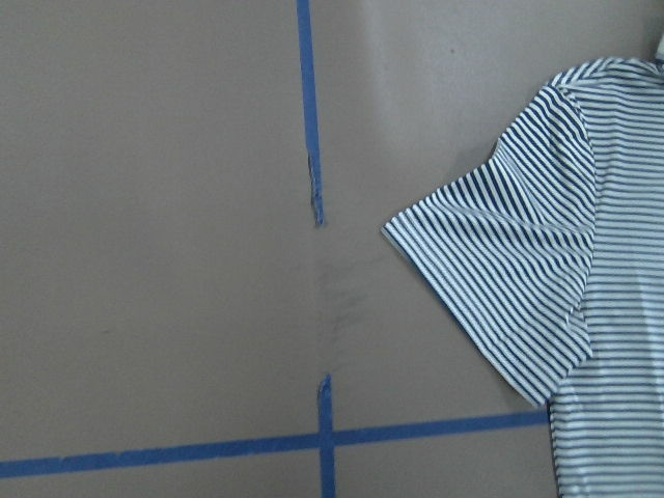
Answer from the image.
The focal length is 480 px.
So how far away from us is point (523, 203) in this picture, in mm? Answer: about 372 mm
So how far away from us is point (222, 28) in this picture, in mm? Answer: about 371 mm
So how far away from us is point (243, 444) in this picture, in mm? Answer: about 321 mm
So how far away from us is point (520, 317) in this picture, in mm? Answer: about 362 mm
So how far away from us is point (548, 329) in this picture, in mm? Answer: about 361 mm
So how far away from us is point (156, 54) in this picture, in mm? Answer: about 360 mm
